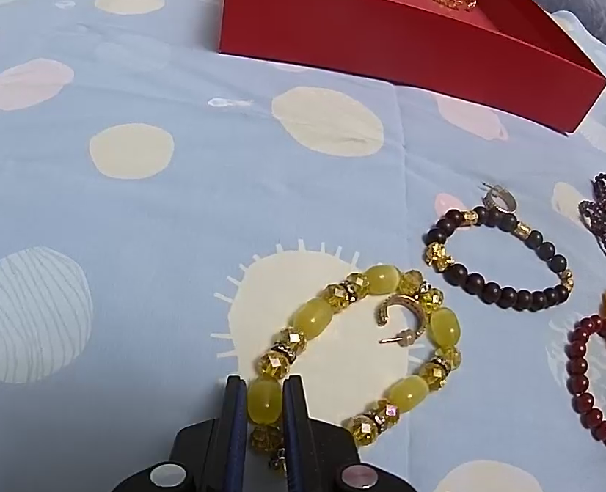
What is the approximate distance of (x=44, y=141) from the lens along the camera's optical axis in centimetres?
16.5

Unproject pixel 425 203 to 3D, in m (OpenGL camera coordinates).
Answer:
(0.053, 0.019, -0.190)

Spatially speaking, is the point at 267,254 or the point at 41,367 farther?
the point at 267,254

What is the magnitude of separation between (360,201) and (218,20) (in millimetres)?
158

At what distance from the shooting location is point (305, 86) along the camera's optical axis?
0.222 metres

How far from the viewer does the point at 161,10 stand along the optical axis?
9.79 inches

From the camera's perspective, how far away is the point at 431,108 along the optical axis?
0.778 feet

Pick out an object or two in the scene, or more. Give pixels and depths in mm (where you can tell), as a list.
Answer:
- yellow bracelet (362,353)
- red box (395,23): 212 mm

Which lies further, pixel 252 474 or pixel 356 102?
pixel 356 102

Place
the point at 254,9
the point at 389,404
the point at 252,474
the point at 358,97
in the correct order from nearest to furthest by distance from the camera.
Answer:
the point at 252,474, the point at 389,404, the point at 254,9, the point at 358,97

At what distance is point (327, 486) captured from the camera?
0.241 feet

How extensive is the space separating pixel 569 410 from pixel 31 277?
0.202 meters

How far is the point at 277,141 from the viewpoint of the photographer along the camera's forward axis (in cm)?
19.2

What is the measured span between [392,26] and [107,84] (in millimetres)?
147

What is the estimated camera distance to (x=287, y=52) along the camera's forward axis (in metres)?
0.227

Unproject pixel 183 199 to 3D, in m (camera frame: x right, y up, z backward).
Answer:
(-0.044, 0.018, -0.162)

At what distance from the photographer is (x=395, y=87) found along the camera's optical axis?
0.242 m

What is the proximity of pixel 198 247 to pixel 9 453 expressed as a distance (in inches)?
3.58
